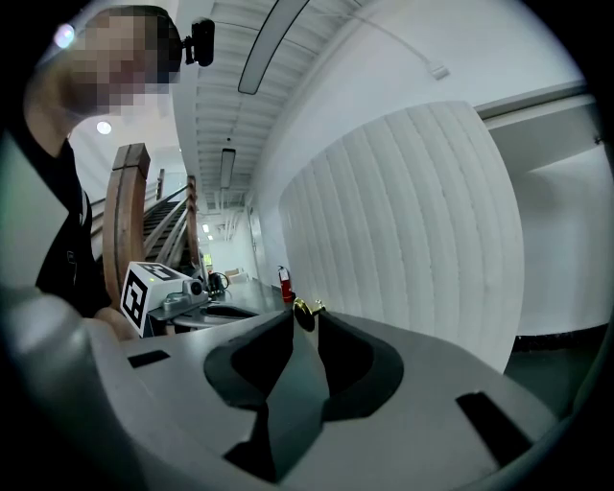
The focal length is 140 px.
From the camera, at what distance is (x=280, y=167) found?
190.0 centimetres

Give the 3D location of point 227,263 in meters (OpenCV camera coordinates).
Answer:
(-2.583, 0.620, 4.298)

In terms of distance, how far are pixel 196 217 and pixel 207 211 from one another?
174.6cm

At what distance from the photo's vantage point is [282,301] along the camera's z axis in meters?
2.011

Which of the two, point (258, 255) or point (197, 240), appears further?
point (258, 255)

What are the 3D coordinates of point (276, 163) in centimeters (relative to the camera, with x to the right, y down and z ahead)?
(-47.0, -121.2, 198.9)

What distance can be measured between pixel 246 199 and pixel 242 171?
0.988 m

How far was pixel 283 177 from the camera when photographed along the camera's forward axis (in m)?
1.858

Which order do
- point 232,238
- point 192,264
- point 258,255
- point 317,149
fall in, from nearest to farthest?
point 317,149
point 192,264
point 258,255
point 232,238

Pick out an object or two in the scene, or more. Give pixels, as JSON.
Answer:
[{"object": "knob", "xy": [305, 311]}]

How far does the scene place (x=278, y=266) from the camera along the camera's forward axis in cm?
242.9

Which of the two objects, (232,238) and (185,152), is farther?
(232,238)

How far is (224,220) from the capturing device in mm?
4160

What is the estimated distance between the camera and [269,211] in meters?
2.488

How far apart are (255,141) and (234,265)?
11.717ft

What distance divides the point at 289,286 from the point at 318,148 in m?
1.713

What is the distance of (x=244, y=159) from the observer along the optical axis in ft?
8.927

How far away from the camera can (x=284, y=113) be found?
1.633 meters
